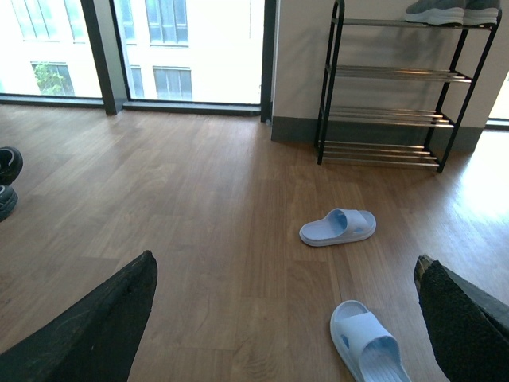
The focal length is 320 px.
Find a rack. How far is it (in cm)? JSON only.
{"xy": [419, 155], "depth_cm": 132.1}
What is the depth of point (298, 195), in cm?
106.1
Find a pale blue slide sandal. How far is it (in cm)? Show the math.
Position in the image: (368, 349)
Edges: (344, 362), (390, 333)
Span in the image = sqrt((390 - 344)^2 + (362 - 333)^2) = 54 px
True span: about 9.7 cm
Distance from the camera = focal length * true span / span in the image = 320 * 9.7 / 54 = 57.5 cm
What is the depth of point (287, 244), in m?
0.856
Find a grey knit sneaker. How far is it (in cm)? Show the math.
Position in the image: (433, 15)
Edges: (406, 12), (464, 12)
Span in the image = 464 - 406 = 58 px
True span: about 18.7 cm
Distance from the camera = focal length * true span / span in the image = 320 * 18.7 / 58 = 103.2 cm
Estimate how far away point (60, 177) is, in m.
1.148
